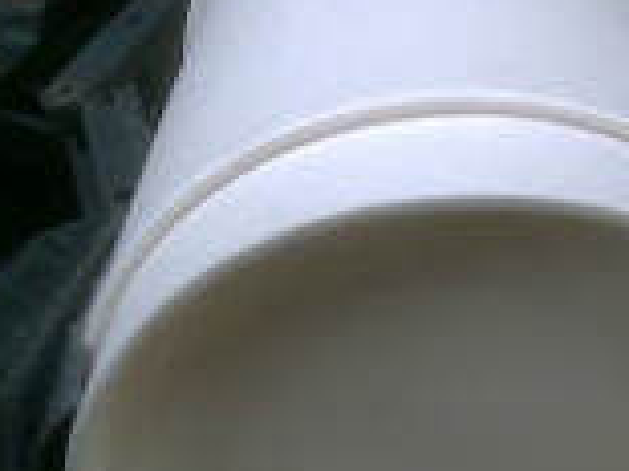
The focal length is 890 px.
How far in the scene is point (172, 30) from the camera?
7.04 inches

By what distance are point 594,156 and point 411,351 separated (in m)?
0.019

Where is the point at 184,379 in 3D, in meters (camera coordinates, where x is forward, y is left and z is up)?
(0.066, 0.009, -0.011)

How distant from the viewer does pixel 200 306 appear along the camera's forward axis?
0.061 m

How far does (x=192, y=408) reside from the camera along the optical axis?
6.7cm

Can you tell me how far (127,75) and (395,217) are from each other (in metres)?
0.119

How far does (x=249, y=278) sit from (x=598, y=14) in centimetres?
4.3

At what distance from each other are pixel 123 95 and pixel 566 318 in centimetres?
11.5

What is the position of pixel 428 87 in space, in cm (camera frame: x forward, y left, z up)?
(6.3, -0.8, 1.1)

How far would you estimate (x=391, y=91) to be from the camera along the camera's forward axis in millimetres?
63

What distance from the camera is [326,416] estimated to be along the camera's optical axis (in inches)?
2.69

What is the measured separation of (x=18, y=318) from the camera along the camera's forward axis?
0.075 meters

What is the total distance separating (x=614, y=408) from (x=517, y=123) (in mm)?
24

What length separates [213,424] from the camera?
68mm

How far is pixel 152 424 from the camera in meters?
0.067

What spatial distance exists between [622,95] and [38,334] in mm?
50

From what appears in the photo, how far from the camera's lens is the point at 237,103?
0.071 meters

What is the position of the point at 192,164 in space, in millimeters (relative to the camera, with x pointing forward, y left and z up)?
(68, 9, 5)
